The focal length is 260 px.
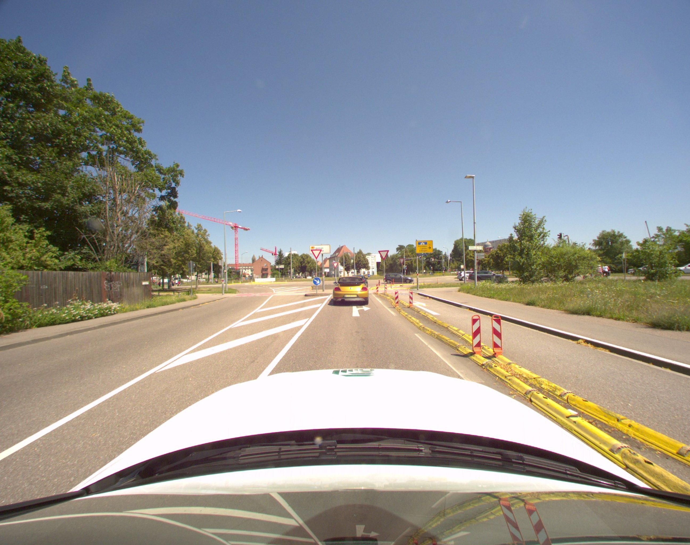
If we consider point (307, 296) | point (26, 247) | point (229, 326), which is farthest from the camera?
point (307, 296)

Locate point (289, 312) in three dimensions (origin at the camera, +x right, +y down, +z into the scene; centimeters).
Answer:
(-251, 171, 1078)

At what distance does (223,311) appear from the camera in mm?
12543

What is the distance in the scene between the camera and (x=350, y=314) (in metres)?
9.85

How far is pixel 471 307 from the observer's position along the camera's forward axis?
10738 millimetres

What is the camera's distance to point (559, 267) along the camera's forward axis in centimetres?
2179

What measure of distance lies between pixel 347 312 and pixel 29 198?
16935mm

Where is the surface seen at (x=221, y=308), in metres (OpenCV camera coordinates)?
(-6.88, 2.00, 13.80)

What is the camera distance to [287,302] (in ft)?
49.8

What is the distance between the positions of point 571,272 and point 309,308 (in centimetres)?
2163

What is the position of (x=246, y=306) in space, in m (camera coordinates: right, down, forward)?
(-5.72, 1.93, 14.25)

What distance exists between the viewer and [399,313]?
9987 millimetres

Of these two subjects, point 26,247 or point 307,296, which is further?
point 307,296

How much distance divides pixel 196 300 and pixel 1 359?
1410 centimetres

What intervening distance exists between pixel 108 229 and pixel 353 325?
49.9 feet

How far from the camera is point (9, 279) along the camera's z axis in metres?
8.15

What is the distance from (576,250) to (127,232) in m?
31.1

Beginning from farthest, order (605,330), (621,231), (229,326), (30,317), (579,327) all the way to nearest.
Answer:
1. (621,231)
2. (30,317)
3. (229,326)
4. (579,327)
5. (605,330)

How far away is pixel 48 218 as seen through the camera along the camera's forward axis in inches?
522

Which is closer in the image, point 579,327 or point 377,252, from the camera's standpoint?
point 579,327

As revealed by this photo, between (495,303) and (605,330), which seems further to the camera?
(495,303)

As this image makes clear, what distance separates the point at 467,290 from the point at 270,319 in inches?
521

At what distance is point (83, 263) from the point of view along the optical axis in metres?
12.7
